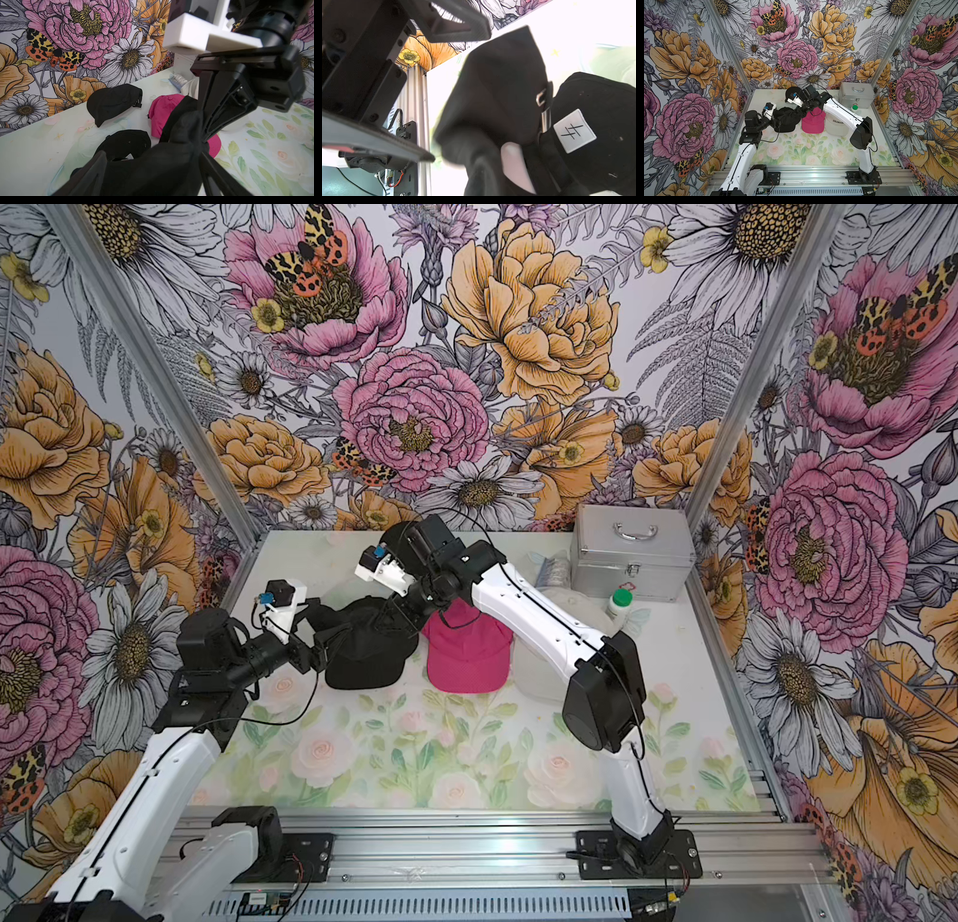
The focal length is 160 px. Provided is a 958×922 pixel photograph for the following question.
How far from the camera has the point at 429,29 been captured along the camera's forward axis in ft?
0.48

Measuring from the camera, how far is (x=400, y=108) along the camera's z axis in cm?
51.4

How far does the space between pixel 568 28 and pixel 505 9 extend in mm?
191

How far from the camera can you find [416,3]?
13.1 centimetres

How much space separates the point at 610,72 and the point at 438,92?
0.42 metres

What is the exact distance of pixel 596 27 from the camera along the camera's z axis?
35.7cm

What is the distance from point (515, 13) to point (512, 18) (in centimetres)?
1.6

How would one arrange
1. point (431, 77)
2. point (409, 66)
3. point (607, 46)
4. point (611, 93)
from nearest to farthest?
point (611, 93) < point (607, 46) < point (431, 77) < point (409, 66)

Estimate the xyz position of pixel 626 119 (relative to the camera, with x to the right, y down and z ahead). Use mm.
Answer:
(233, 32, 238)

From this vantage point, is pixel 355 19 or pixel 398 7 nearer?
pixel 355 19

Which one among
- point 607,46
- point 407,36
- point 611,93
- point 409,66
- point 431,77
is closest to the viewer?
point 407,36

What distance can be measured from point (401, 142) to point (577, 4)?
478 millimetres

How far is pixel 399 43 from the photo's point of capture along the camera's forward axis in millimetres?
148

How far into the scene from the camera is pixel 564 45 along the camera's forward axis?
0.37 m

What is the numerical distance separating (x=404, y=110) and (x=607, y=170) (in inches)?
20.54

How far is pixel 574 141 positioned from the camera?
0.22m

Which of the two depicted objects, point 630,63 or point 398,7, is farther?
point 630,63

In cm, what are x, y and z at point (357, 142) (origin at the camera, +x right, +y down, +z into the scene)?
(-6.7, 2.4, 9.1)

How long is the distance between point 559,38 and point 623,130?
235 millimetres

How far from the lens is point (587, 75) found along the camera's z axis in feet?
0.97

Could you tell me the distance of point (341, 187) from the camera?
508 mm

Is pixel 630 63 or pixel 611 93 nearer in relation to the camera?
pixel 611 93

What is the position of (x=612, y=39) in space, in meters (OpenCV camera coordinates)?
(0.271, -0.107, 0.329)
